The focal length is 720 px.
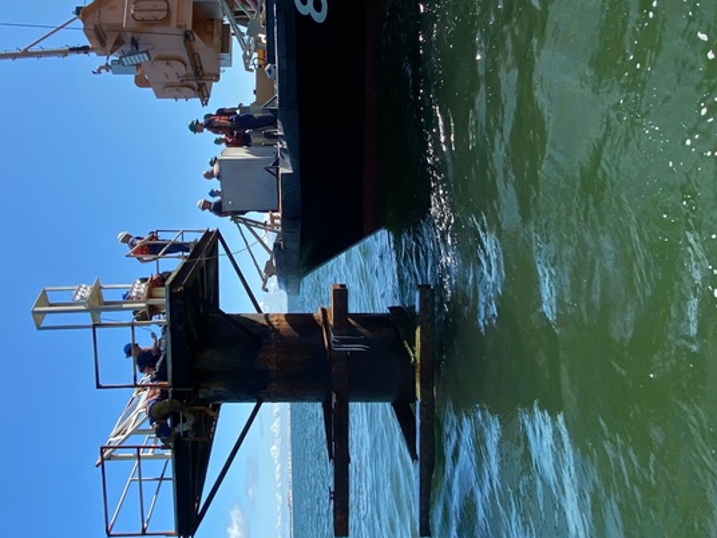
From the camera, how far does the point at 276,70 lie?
35.7ft

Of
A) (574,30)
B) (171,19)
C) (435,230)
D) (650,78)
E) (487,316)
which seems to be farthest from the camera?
(171,19)

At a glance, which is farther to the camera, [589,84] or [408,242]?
[408,242]

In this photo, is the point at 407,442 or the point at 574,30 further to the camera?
the point at 407,442

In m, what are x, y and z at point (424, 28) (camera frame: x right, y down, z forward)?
(0.88, -3.27, 9.71)

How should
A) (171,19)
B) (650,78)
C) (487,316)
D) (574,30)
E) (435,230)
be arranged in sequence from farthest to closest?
(171,19)
(435,230)
(487,316)
(574,30)
(650,78)

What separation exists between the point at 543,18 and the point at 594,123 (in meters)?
1.37

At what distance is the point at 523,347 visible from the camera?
7907 mm

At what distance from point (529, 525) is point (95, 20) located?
13.7 meters

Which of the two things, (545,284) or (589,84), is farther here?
(545,284)

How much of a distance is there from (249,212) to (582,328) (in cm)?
843

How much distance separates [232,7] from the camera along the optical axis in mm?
16053

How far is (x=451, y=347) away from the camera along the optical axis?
10.2 meters

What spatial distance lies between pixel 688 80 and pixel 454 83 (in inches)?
171

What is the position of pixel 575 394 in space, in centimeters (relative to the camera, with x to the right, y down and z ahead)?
(192, 110, 684)

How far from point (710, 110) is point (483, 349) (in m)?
4.76

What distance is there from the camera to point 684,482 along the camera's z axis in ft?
17.6

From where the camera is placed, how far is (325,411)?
11.8 m

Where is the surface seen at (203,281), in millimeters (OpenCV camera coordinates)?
(-2495, 196, 11450)

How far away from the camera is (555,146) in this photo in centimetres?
680

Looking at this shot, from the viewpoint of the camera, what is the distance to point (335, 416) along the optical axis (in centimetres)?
1028

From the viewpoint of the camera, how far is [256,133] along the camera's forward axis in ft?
49.9

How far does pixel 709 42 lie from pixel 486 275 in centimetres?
435
